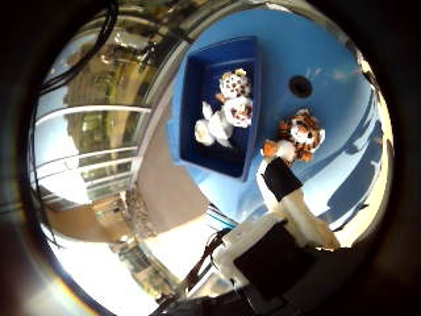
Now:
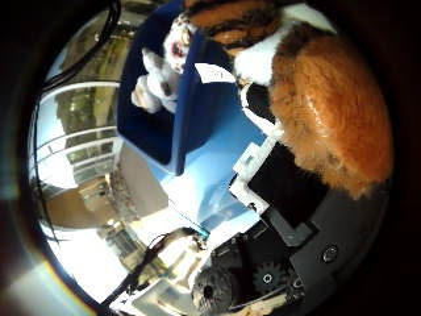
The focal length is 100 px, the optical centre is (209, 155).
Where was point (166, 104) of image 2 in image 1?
[220, 141]
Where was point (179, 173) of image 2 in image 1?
[246, 181]
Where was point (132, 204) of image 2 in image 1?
[149, 221]
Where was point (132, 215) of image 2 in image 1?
[148, 231]
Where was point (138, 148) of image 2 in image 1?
[212, 170]
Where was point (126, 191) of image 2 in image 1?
[144, 208]
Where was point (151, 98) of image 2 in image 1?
[211, 137]
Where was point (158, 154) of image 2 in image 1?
[228, 173]
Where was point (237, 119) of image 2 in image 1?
hidden
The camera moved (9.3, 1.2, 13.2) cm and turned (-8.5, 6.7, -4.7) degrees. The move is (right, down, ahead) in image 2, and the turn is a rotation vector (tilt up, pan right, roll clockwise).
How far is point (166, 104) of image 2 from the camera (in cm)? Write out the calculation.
In image 1: (220, 141)
Lens distortion: too large to triangulate
Estimated depth ≈ 18.1 cm
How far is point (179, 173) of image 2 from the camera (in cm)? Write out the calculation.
In image 1: (246, 181)
Lens distortion: small
With the camera's turn undone = (246, 181) rotated by (8.5, -6.7, 4.7) degrees = (231, 167)
Parallax in x = 231 − 179 = 52 px
Pixels from centre = 231 − 209 = 22 px
Depth = (focal length × move right − pixels from centre × move ahead) / parallax = (100 × 9.3 − 22 × 13.2) / 52 = (930 − 290.4) / 52 = 639.6 / 52 = 12.3 cm
